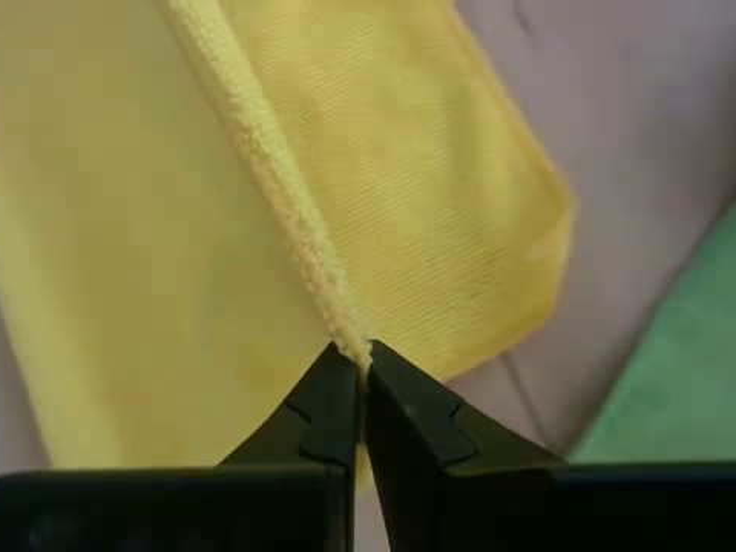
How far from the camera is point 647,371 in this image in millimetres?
160

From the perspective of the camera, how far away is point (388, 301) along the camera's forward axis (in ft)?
0.553

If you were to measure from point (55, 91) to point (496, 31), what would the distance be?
0.579 feet

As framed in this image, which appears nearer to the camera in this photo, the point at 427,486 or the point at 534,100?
the point at 427,486

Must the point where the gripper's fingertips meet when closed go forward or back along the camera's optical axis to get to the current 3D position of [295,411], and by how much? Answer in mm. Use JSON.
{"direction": "back", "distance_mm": 39}

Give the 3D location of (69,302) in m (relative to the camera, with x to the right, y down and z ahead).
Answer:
(-0.116, 0.010, 0.184)

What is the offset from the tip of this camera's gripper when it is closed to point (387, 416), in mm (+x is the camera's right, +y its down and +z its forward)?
(3, 5, -25)

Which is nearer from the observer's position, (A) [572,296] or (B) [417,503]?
(B) [417,503]

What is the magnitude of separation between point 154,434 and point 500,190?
0.494ft

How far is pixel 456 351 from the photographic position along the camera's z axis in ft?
0.543

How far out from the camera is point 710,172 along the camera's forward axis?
0.168 m

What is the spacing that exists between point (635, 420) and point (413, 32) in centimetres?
14.9

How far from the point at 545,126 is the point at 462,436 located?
13.9cm

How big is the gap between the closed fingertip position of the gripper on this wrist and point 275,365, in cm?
7.3

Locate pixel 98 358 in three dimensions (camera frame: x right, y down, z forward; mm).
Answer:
(-102, 31, 180)

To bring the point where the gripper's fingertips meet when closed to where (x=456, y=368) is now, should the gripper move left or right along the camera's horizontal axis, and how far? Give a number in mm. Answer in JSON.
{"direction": "right", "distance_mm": 28}

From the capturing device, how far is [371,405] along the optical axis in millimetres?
92

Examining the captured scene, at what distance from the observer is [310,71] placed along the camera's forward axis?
0.182 m

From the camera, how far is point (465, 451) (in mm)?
63

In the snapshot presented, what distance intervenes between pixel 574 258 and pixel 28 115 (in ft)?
0.723

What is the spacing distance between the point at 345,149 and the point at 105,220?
0.320 feet

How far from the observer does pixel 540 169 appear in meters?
0.173

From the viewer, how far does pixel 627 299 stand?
167 millimetres

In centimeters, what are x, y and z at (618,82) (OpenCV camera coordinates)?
(8.4, -6.5, 17.5)

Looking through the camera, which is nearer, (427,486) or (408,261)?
(427,486)
